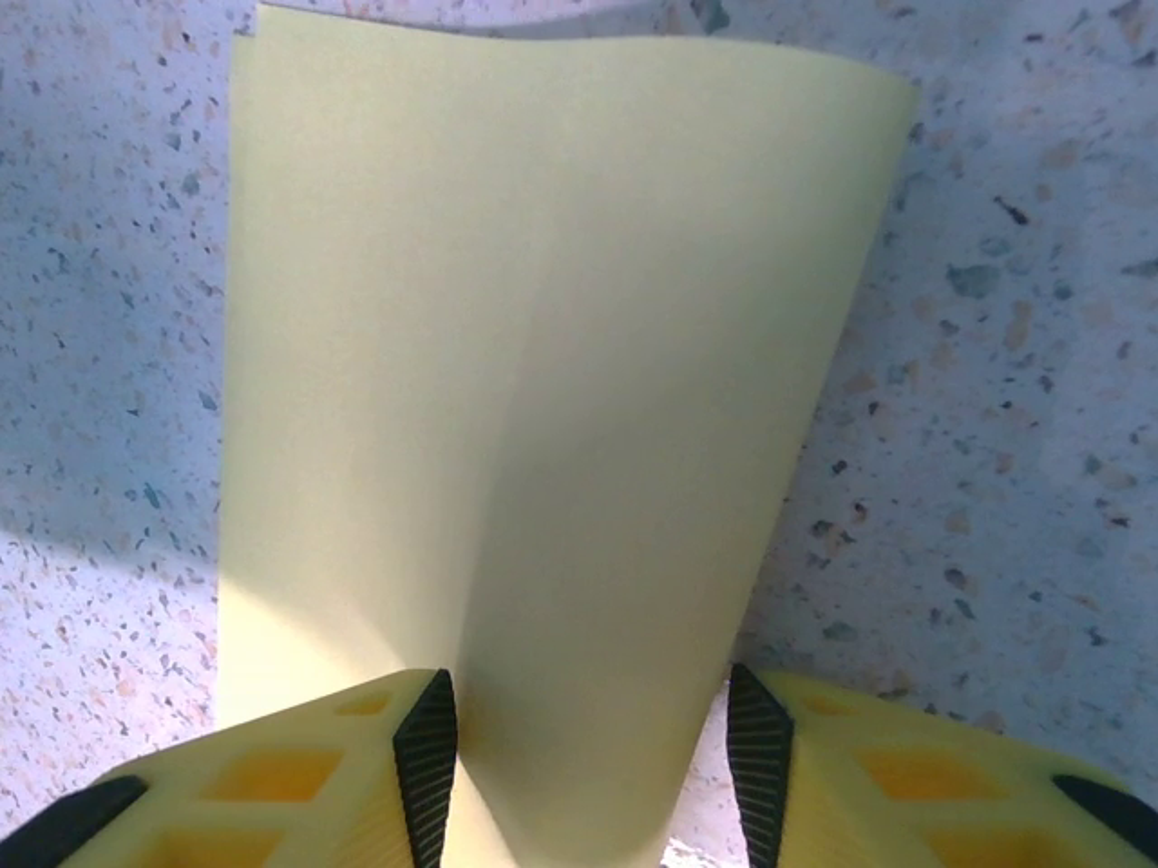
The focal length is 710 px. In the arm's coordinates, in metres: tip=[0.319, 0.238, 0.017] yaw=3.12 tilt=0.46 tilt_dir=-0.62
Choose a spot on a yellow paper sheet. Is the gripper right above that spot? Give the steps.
Yellow paper sheet: at (545, 275)
Where the gripper would land: (611, 676)
Error right in the picture ≈ -0.008 m
Error up in the picture ≈ 0.055 m
Picture right, in the arm's axes = (cos(yaw), sin(yaw)) = (cos(3.12), sin(3.12)) = (-1.000, 0.022)
Picture up, in the arm's axes = (-sin(yaw), cos(yaw)) = (-0.022, -1.000)
Move = error right × picture right + error up × picture up = -0.008 × (-1.000, 0.022) + 0.055 × (-0.022, -1.000) = (0.007, -0.055) m
Target = tip + move = (0.319, 0.238) + (0.007, -0.055) = (0.326, 0.183) m
Distance to move = √(0.007² + (-0.055)²) = 0.055 m
Lined up (within 0.02 m)? 0.055 ≥ 0.02, so no
